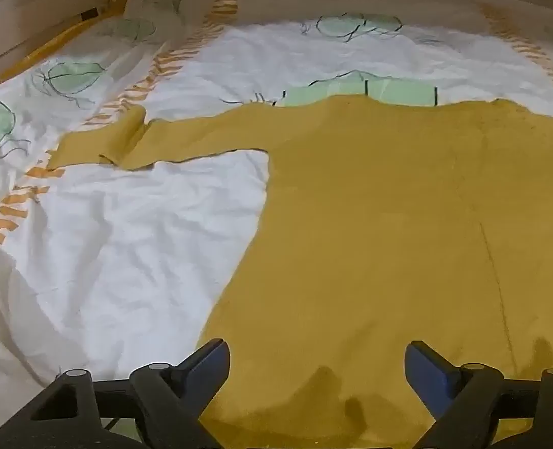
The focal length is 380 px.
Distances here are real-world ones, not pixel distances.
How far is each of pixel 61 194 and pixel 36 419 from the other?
1.431 feet

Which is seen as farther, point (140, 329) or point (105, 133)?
point (105, 133)

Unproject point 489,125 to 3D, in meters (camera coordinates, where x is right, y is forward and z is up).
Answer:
(0.273, 0.428, 0.137)

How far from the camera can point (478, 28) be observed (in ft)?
2.757

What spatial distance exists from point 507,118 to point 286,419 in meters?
0.472

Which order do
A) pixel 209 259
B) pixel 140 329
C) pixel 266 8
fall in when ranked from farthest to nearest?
pixel 266 8
pixel 209 259
pixel 140 329

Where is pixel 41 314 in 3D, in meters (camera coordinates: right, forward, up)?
(-0.213, 0.286, -0.074)

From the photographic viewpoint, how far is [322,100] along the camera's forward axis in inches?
21.32

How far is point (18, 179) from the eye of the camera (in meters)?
0.482

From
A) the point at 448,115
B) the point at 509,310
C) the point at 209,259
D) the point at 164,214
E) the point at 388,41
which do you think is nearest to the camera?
the point at 509,310

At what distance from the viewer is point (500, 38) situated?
0.769m

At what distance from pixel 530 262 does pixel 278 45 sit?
71.9 cm

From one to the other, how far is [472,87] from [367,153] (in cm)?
28.5

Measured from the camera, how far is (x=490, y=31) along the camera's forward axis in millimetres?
815

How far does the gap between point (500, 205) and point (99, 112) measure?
2.160 feet

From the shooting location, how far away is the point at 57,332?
0.889 feet

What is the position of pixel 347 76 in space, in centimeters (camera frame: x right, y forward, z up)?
(11.6, 61.5, 25.9)

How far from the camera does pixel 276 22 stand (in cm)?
98.1

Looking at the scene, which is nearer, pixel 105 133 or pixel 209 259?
pixel 209 259

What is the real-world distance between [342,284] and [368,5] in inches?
40.67

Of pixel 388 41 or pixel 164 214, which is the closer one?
pixel 164 214

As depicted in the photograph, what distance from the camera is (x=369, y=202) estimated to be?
1.116 ft

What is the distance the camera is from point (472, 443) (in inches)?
2.26
